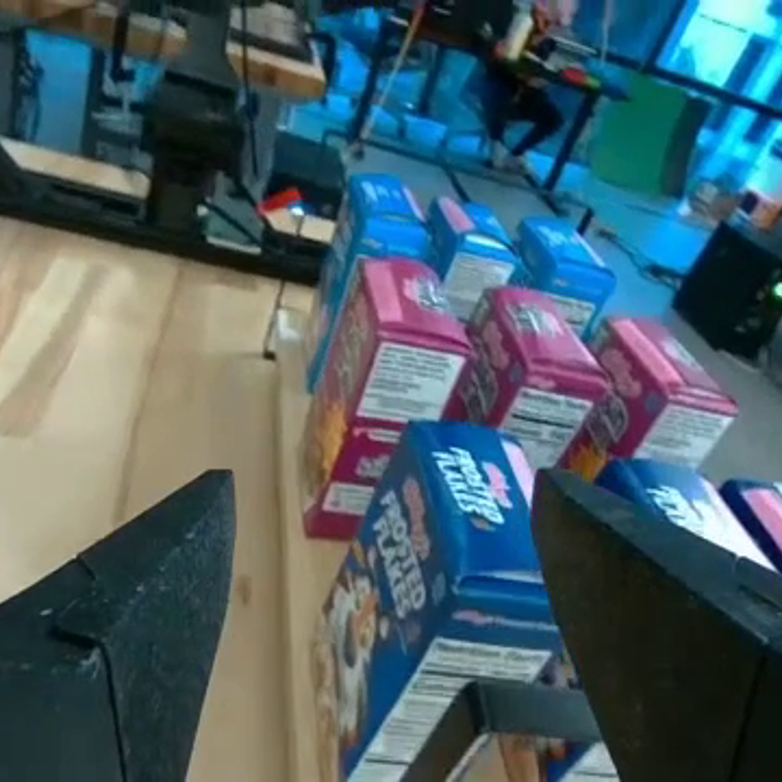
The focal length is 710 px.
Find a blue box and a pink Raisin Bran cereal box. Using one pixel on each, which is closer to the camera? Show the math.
Blue box: at (568, 272), depth ~ 42.7 cm
Pink Raisin Bran cereal box: at (398, 355), depth ~ 29.2 cm
Depths: 29.2 < 42.7
Closer to the camera: pink Raisin Bran cereal box
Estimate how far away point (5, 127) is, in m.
1.570
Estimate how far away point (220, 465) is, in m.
0.440
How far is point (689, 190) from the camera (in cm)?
441.7
